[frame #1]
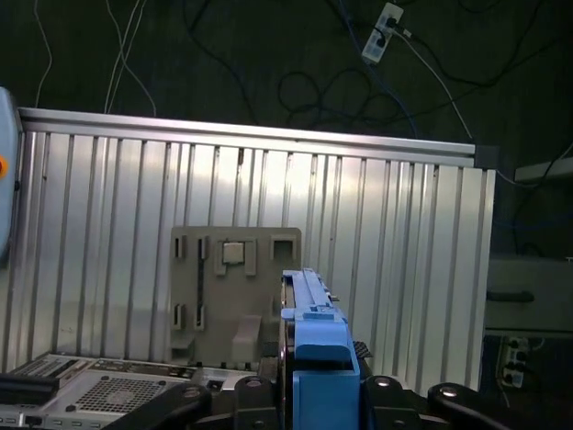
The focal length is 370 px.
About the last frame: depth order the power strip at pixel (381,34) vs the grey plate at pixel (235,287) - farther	the power strip
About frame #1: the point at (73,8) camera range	1477 millimetres
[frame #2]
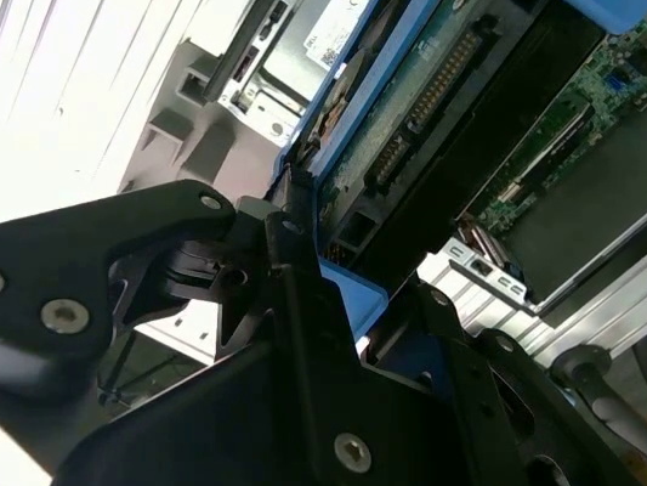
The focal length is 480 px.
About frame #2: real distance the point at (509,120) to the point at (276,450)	92 millimetres
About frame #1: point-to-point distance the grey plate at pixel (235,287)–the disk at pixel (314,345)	473 millimetres
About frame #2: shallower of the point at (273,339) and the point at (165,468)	the point at (165,468)
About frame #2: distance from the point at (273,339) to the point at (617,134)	523 millimetres
